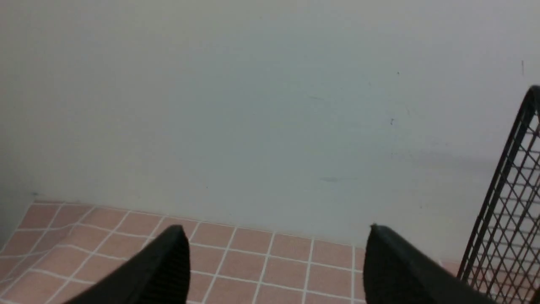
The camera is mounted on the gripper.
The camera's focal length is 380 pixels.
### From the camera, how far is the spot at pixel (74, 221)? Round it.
around 19 inches

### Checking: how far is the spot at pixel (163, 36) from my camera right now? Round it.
around 15 inches

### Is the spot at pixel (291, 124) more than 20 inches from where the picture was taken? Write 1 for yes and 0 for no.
0

